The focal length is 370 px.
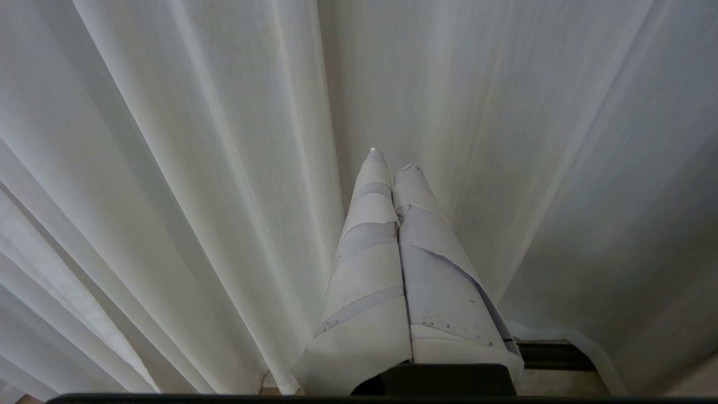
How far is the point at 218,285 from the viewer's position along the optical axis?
734 millimetres

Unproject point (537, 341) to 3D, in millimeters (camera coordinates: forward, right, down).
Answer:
(923, 451, 341)

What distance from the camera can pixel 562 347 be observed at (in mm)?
908

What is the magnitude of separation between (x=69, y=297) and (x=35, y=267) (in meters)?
0.076

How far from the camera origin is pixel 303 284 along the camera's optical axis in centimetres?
76.7

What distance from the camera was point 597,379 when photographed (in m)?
0.851

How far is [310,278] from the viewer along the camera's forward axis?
750 mm

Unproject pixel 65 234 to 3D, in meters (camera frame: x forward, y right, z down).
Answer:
(0.512, -0.416, 0.039)

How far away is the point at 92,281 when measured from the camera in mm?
577

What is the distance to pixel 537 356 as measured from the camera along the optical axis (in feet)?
2.995

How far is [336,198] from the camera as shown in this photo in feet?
1.898
